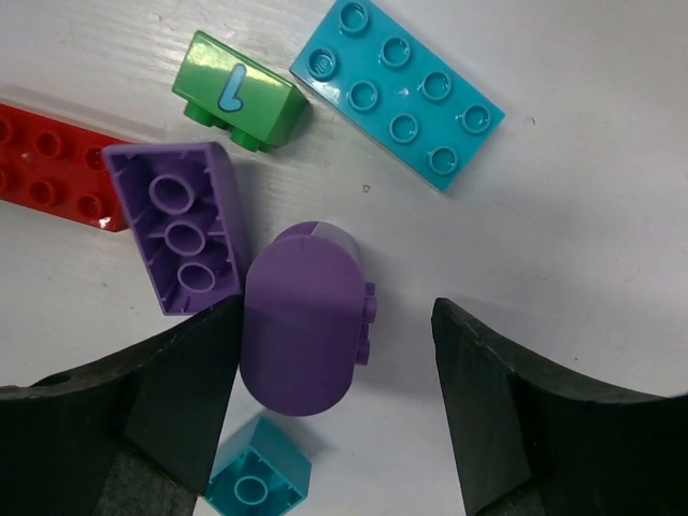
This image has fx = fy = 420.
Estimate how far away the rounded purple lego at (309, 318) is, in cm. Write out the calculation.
Physical size ≈ 4.0 cm
Endpoints: (244, 314), (370, 323)
Apparent size = √((370 - 244)² + (323 - 314)²) = 126 px
Depth = focal length · physical size / apparent size = 420 · 4.0 / 126 = 13.3 cm
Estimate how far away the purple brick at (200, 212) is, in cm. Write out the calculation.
Physical size ≈ 3.6 cm
Endpoints: (135, 236), (239, 198)
Apparent size = √((239 - 135)² + (236 - 198)²) = 111 px
Depth = focal length · physical size / apparent size = 420 · 3.6 / 111 = 13.6 cm
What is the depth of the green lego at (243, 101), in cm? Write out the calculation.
Physical size ≈ 3.7 cm
Endpoints: (182, 67), (291, 128)
Apparent size = √((291 - 182)² + (128 - 67)²) = 125 px
Depth = focal length · physical size / apparent size = 420 · 3.7 / 125 = 12.4 cm
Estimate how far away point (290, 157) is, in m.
0.153
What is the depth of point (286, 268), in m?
0.124
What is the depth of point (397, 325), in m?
0.167
